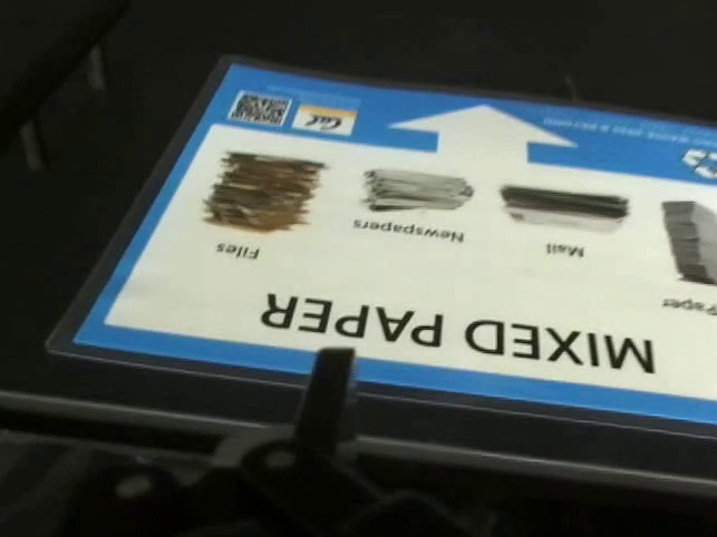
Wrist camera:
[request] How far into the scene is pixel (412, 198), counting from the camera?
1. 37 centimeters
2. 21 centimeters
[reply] 1. 37 centimeters
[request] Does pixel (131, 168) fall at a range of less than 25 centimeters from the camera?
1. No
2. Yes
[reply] 1. No
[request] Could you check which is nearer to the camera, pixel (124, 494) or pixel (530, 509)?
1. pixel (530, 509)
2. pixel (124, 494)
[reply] 2. pixel (124, 494)
